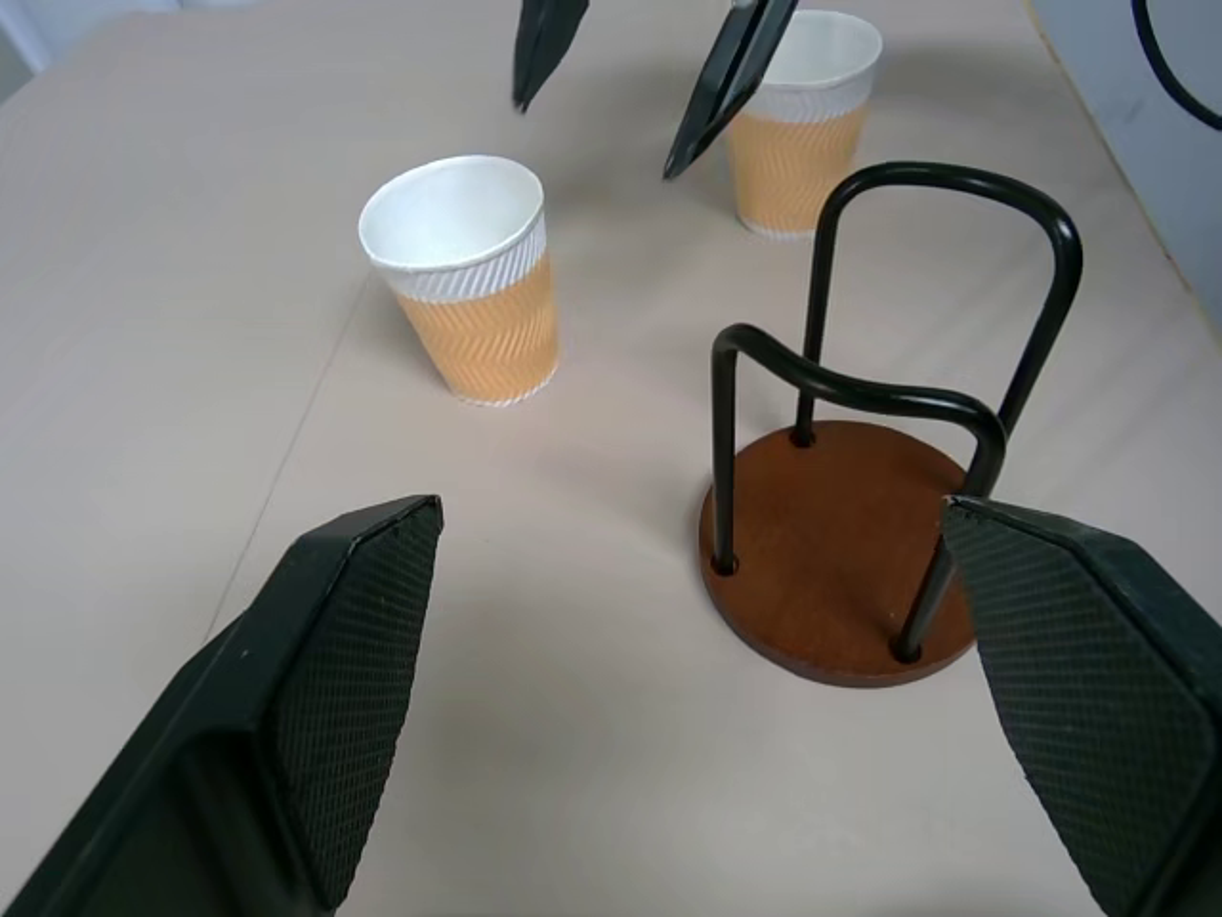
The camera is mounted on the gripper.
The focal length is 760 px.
Could you tell me how long the paper cup at (451, 230) is in the real world? Round it. Write numbers in words. -> four inches
2 inches: is the paper cup at (451, 230) wider than that? -> yes
